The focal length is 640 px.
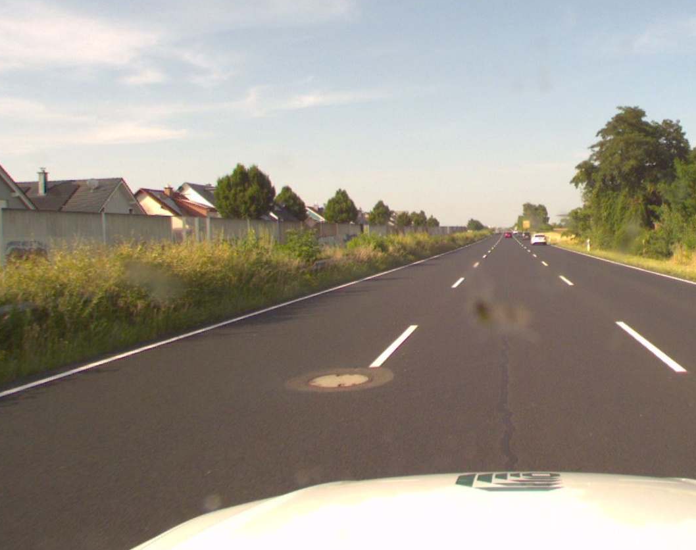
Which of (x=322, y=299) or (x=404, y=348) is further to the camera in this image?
(x=322, y=299)

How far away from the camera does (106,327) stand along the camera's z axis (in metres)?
10.8

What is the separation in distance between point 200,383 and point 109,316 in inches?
167

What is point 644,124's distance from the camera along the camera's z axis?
1822 inches

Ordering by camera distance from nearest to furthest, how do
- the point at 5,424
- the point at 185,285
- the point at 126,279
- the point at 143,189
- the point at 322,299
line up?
the point at 5,424 → the point at 126,279 → the point at 185,285 → the point at 322,299 → the point at 143,189

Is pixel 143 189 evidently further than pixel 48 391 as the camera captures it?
Yes

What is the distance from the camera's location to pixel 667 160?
4773cm

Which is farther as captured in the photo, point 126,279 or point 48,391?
point 126,279

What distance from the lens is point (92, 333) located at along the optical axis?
1041 cm

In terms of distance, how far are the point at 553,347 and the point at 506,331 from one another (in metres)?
1.58

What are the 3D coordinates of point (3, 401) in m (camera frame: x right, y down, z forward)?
(-3.16, 1.17, 7.22)

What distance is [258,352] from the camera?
30.1 ft

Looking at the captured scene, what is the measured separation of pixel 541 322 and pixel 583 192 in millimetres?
45185

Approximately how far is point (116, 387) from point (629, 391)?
5.22m

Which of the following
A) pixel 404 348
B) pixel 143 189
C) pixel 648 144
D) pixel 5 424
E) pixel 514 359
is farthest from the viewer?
pixel 143 189

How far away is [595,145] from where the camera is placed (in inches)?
1885

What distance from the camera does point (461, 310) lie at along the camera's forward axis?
12.8 metres

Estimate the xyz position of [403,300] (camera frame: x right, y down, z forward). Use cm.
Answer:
(143, 61, 1539)

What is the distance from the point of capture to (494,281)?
66.7 feet

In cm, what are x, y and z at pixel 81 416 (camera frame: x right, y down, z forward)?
(-218, 118, 634)

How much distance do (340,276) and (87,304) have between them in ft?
41.2

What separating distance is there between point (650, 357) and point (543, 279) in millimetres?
13455

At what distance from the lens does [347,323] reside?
38.7 ft
